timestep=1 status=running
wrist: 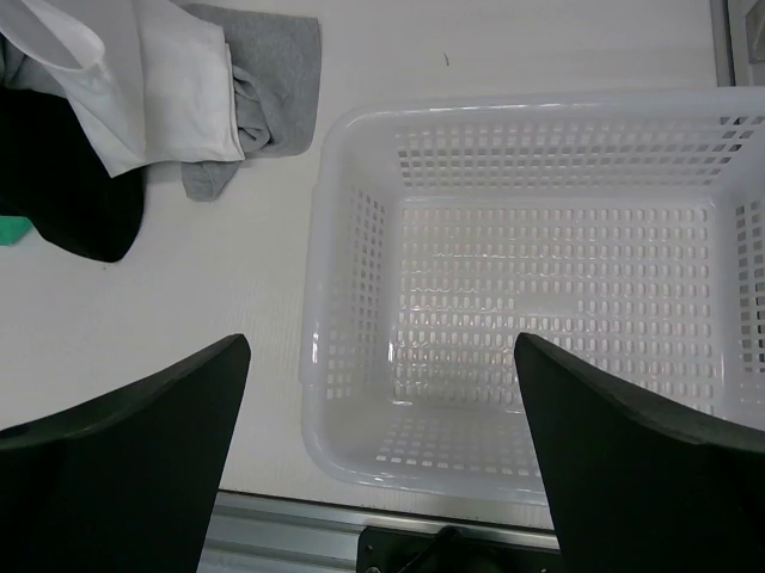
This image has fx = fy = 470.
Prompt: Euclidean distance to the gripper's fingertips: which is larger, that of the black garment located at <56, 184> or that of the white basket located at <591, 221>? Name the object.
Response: The black garment.

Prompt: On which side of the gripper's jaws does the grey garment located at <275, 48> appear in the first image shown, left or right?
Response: Left.

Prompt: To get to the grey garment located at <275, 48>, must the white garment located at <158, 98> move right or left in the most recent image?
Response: Right.

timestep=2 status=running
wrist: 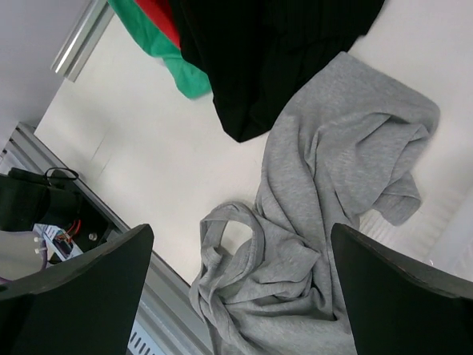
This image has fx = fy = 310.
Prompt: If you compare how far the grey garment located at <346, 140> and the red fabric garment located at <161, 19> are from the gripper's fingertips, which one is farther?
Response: The red fabric garment.

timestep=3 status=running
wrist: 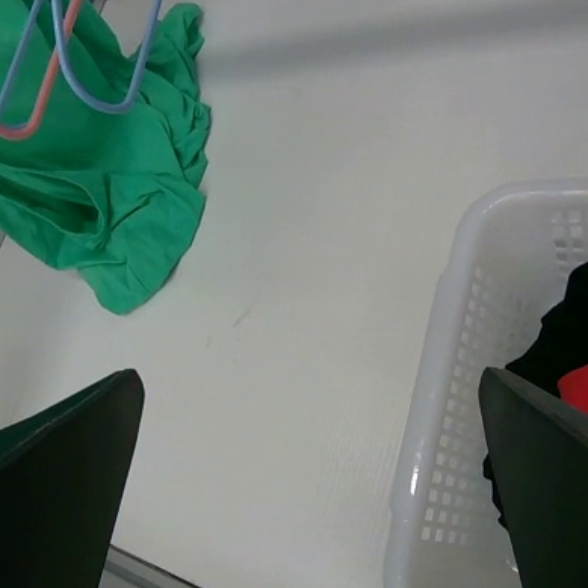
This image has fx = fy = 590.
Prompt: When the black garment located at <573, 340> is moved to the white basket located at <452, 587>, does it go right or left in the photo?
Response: Left.

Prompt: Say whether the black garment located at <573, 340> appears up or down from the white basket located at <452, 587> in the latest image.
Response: Up.

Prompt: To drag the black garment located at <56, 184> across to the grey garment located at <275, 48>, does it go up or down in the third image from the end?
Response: Up.

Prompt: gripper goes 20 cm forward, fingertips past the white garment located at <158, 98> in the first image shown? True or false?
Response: False.

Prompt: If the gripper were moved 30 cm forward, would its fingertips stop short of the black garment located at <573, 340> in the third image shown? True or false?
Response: False.

